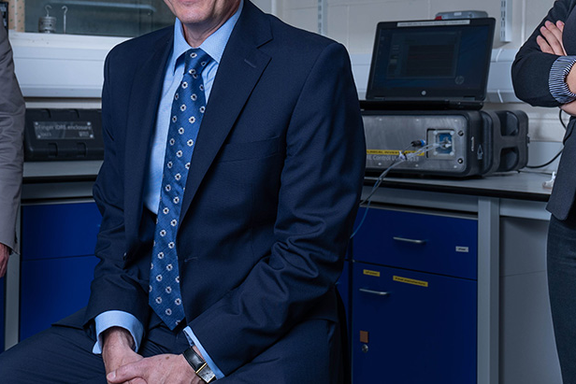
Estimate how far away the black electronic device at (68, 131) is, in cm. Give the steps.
Edge pixels: (23, 134), (102, 134)
True size ≈ 26.5 cm
Apparent size = 102 − 23 = 79 px
Focal length ≈ 960 px
Depth = focal length × true size ÷ apparent size = 960 × 26.5 ÷ 79 = 322.0 cm
